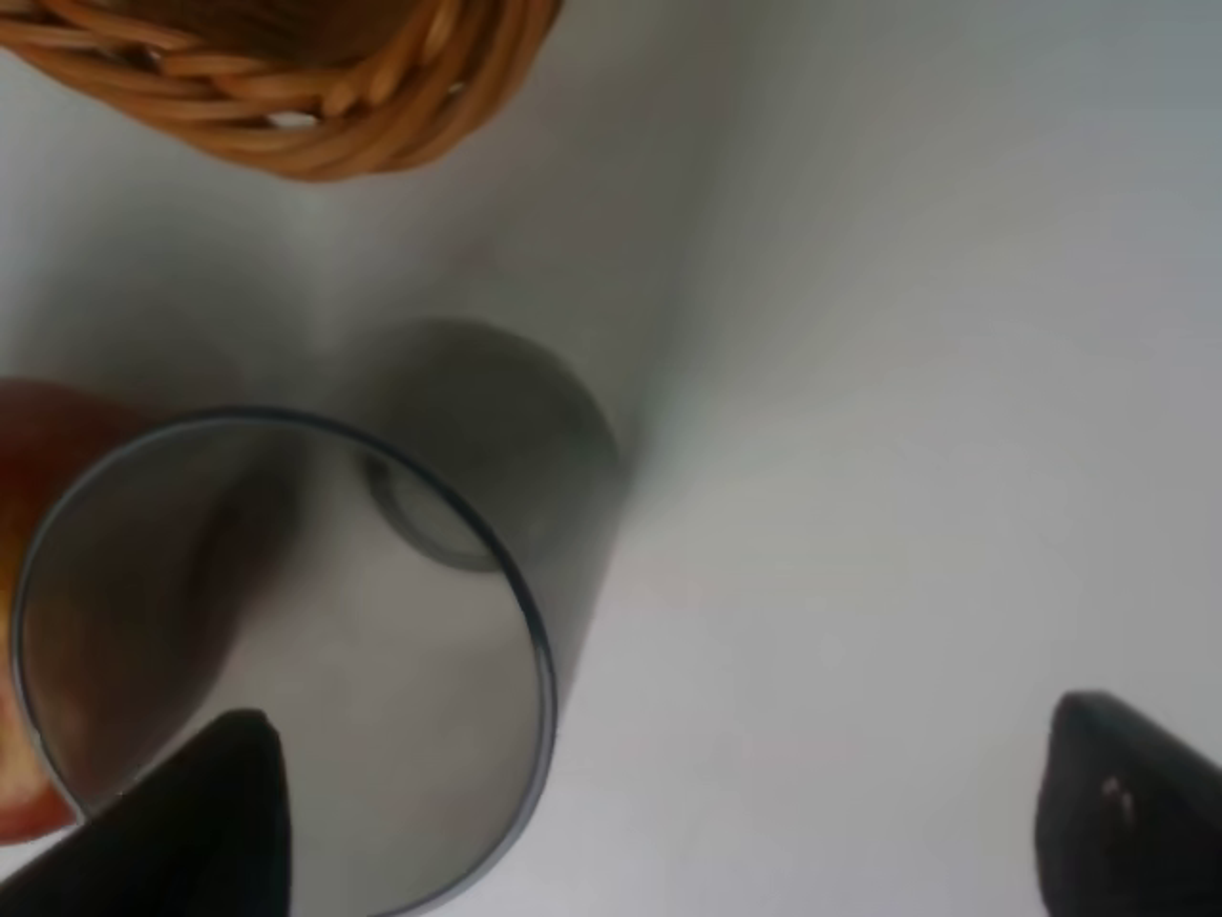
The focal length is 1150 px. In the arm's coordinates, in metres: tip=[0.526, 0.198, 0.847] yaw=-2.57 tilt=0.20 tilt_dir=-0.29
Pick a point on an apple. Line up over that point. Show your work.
Apple: at (35, 436)
Where the gripper would land: (705, 485)
Error right in the image ≈ -0.105 m
Error up in the image ≈ 0.019 m
Image right, in the arm's axes = (cos(yaw), sin(yaw)) = (cos(-2.57), sin(-2.57)) = (-0.841, -0.541)
Image up, in the arm's axes = (-sin(yaw), cos(yaw)) = (0.541, -0.841)
Move = error right · image right + error up · image up = -0.105 · (-0.841, -0.541) + 0.019 · (0.541, -0.841) = (0.099, 0.041) m
Goal = tip + move = (0.526, 0.198) + (0.099, 0.041) = (0.625, 0.239) m
Length of the move = √(0.099² + 0.041²) = 0.107 m
Already lined up (within 0.02 m)? 0.107 ≥ 0.02, so no
